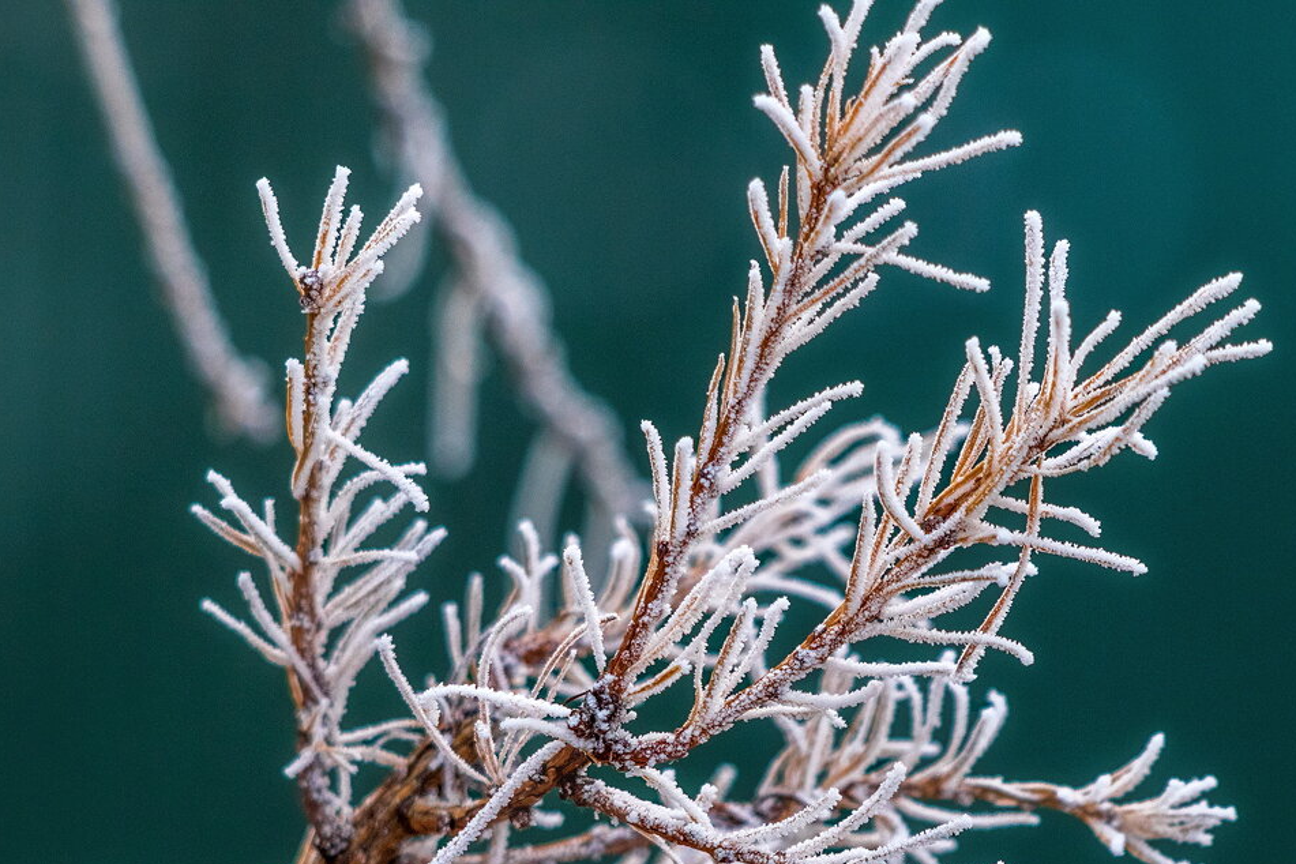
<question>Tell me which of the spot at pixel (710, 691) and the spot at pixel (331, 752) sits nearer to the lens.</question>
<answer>the spot at pixel (710, 691)</answer>
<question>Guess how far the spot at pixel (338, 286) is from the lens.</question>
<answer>129 millimetres</answer>
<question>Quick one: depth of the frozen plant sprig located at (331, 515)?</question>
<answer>143 millimetres</answer>
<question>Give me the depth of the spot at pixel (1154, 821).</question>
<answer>148 millimetres</answer>
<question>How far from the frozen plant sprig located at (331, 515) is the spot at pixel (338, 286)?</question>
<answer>22 millimetres</answer>
